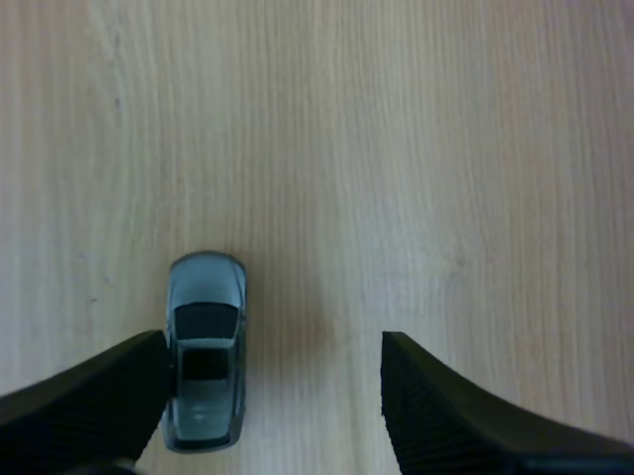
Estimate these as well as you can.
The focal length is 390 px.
viewer distance to the spot at pixel (235, 343) ... 0.13 meters
the spot at pixel (452, 398) distance from viewpoint ... 0.07 meters
the spot at pixel (235, 343) → the spot at pixel (452, 398) length ... 0.08 meters
closer to viewer the spot at pixel (254, 132) vs the spot at pixel (499, 412) ... The spot at pixel (499, 412)
estimated depth of the spot at pixel (231, 122) ... 0.15 meters
depth reading for the spot at pixel (274, 91) ... 0.15 meters
